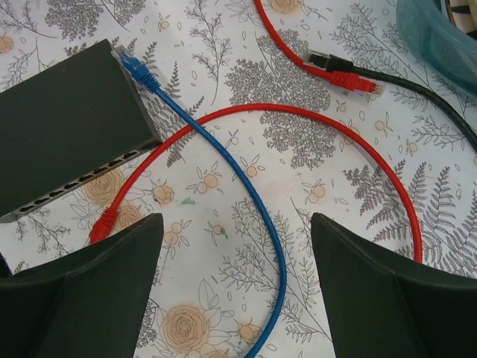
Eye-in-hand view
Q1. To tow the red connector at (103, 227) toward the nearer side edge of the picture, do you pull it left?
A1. yes

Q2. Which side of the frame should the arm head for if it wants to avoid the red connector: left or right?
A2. right

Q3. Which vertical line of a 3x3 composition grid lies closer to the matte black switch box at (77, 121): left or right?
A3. left

